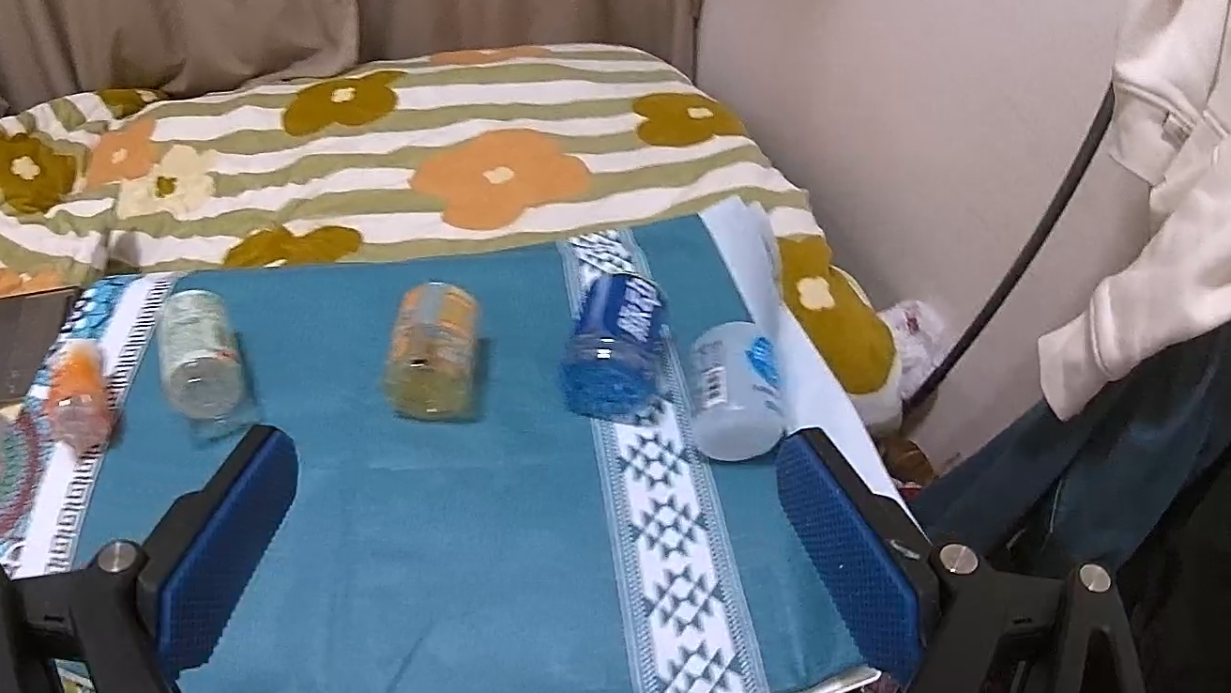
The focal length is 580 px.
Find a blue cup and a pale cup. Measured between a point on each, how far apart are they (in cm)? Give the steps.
Blue cup: at (617, 349), depth: about 36.1 cm
Pale cup: at (737, 389), depth: about 33.5 cm
Difference across the image: about 7.6 cm
Depth difference = 36.1 - 33.5 = 2.6 cm
Total distance = sqrt(difference across the image^2 + depth difference^2) = sqrt(7.6^2 + 2.6^2) = 8.0 cm
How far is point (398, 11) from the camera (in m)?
1.402
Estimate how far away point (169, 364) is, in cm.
35.7
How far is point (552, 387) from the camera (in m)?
0.414
